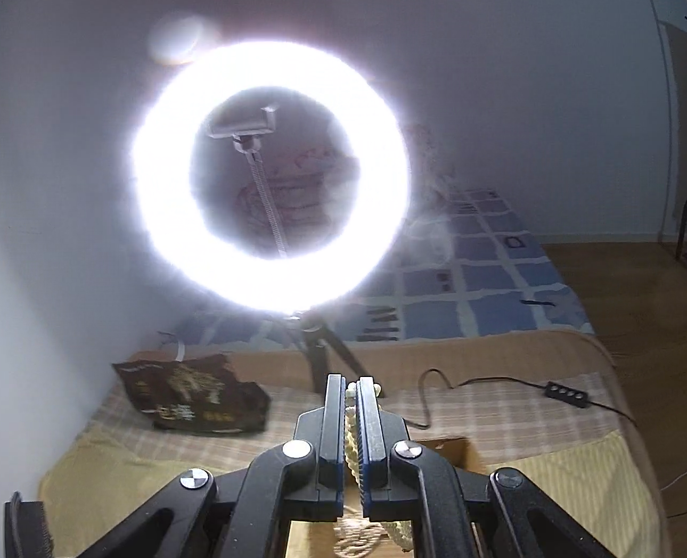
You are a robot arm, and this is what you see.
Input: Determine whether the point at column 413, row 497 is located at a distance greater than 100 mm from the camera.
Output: No.
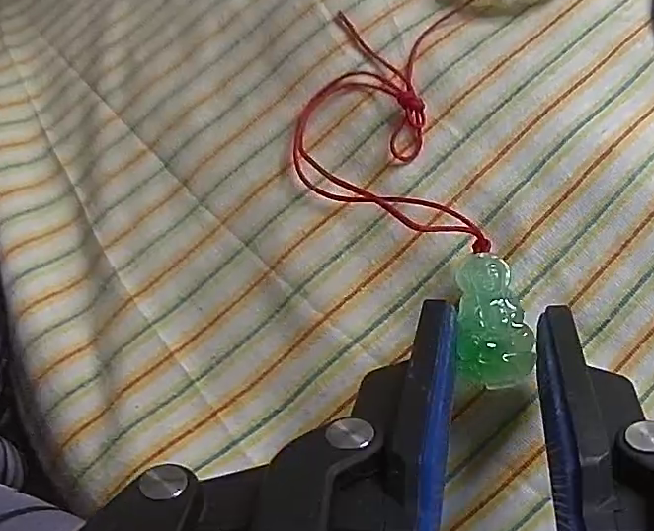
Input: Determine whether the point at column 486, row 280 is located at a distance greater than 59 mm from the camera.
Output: Yes.
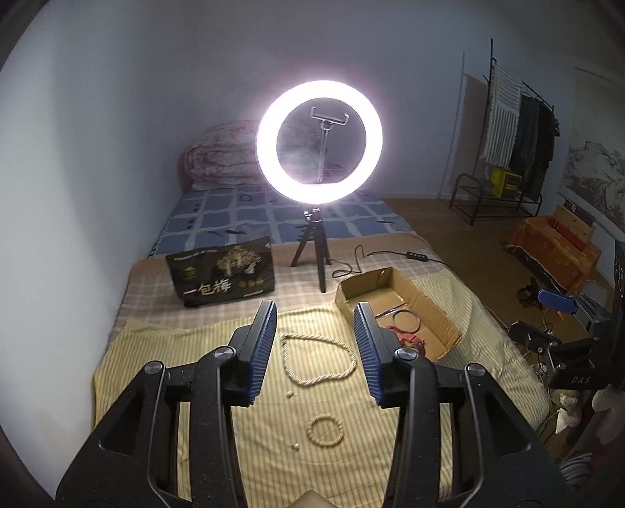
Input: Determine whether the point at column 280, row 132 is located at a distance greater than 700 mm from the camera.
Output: No.
